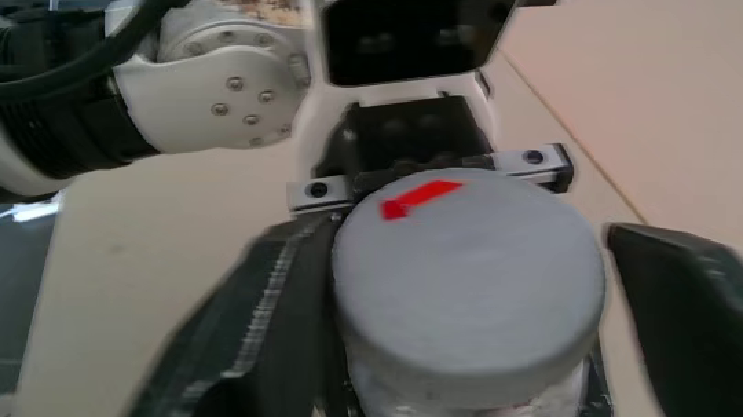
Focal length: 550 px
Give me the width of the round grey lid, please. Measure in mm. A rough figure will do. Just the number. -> 45
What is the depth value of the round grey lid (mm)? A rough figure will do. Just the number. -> 89
